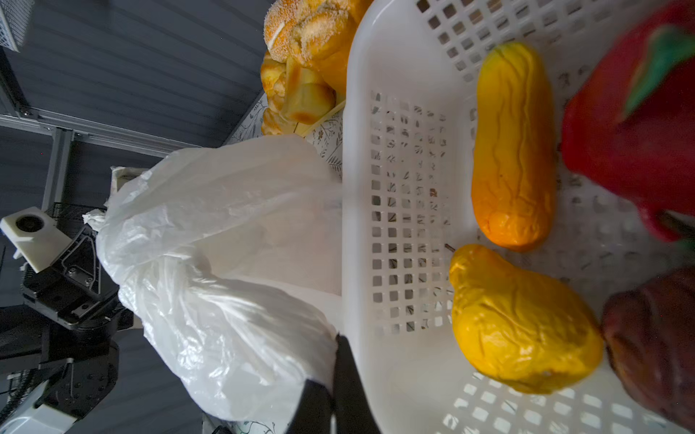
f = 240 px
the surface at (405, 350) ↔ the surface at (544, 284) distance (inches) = 4
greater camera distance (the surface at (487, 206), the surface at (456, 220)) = surface at (456, 220)
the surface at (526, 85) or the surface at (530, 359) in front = surface at (530, 359)
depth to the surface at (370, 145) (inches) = 7
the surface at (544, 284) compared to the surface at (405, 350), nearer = surface at (544, 284)
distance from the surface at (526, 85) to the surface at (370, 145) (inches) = 4
